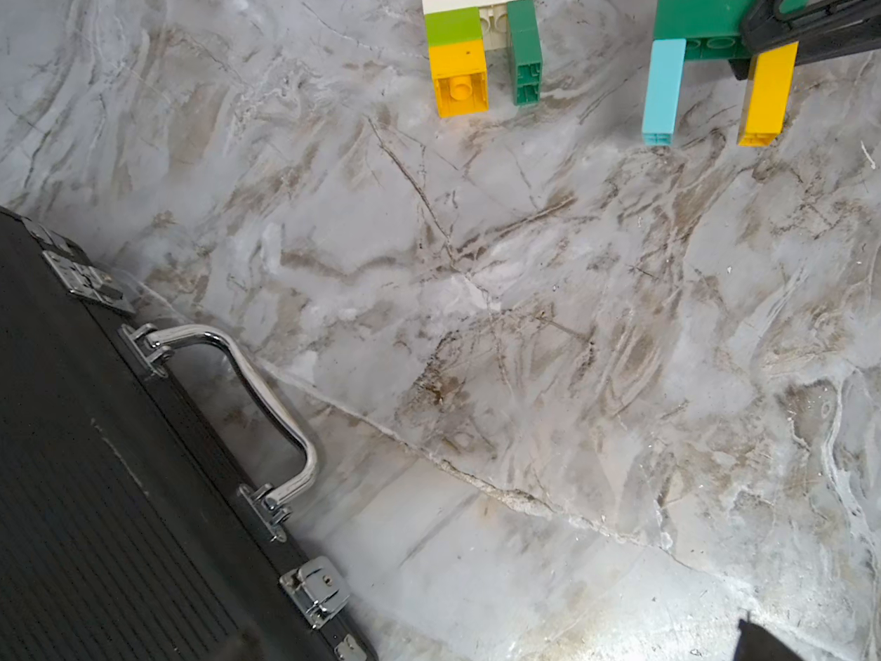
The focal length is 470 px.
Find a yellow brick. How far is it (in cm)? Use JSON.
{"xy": [456, 60], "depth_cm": 26.8}
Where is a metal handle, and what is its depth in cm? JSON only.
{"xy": [156, 341], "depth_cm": 25.7}
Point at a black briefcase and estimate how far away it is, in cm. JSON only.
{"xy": [63, 552], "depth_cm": 20.1}
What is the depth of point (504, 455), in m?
0.268
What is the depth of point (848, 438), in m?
0.267
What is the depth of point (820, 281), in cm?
28.0
